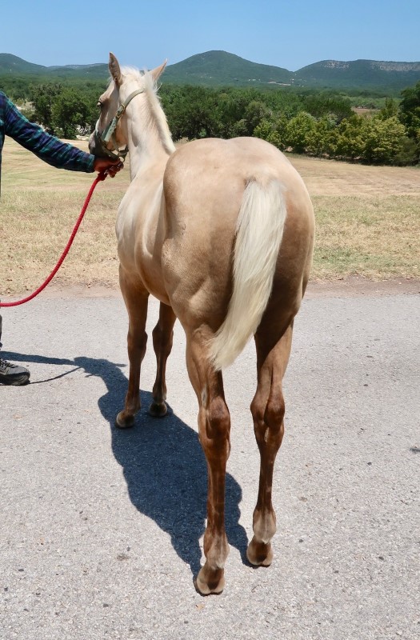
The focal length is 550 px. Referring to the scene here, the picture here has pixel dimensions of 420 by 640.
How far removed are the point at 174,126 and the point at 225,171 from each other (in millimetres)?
34643

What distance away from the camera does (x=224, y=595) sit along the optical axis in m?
2.45

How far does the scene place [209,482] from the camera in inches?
101

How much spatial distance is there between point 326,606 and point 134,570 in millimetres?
883

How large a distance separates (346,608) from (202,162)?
6.71 ft

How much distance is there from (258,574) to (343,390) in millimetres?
2063

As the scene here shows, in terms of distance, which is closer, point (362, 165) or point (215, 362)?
point (215, 362)

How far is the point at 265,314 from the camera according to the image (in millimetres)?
2443

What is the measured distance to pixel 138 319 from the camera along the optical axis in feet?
12.1

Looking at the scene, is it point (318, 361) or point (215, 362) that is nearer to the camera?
point (215, 362)

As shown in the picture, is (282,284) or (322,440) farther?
(322,440)

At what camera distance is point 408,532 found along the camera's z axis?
112 inches

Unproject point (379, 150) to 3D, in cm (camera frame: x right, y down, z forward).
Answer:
(864, -862, 2792)

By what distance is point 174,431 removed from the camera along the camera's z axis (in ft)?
12.6

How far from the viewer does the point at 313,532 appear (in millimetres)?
2834

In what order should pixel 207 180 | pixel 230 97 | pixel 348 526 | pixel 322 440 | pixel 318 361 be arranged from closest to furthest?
1. pixel 207 180
2. pixel 348 526
3. pixel 322 440
4. pixel 318 361
5. pixel 230 97

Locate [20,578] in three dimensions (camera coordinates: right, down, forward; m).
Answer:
(-0.87, 1.18, 2.51)

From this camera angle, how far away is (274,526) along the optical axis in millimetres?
2637

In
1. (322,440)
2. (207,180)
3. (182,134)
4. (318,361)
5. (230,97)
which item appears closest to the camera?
(207,180)

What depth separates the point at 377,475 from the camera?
3330 mm

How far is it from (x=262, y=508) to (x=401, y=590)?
71 centimetres

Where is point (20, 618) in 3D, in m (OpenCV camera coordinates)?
(-0.79, 1.25, 2.29)

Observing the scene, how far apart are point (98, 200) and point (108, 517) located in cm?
1149
